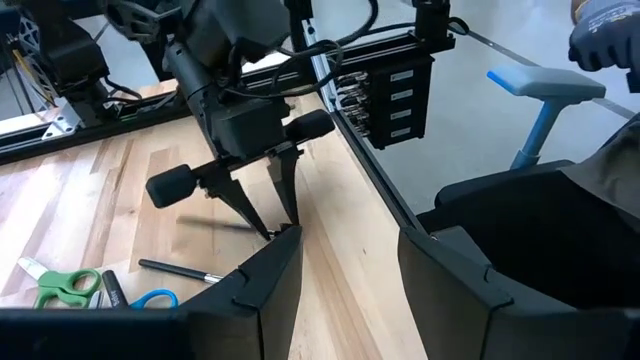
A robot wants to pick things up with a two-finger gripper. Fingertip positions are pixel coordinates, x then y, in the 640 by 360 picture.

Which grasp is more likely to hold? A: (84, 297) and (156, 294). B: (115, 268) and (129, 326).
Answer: B

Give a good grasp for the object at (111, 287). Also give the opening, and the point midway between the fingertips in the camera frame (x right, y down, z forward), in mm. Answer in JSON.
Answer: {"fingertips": [[106, 301], [136, 289]], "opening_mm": 28, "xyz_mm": [-189, 105, 300]}

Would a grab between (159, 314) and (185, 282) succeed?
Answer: Yes

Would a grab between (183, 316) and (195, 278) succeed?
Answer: No

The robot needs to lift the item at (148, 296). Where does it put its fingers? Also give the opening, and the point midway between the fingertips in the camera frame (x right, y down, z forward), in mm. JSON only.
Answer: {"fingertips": [[153, 316], [166, 283]], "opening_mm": 32, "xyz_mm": [-150, 107, 296]}

